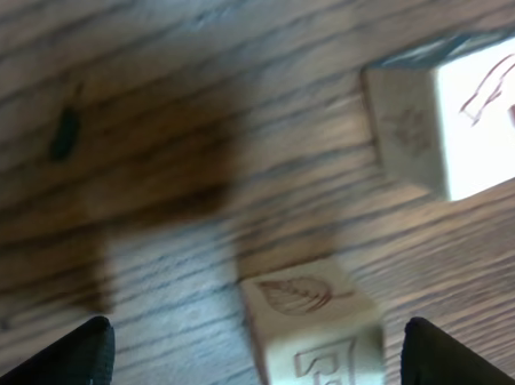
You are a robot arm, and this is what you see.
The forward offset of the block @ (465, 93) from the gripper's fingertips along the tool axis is 0.2 inches.
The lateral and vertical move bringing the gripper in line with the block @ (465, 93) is 1.7 inches to the right and 2.4 inches up.
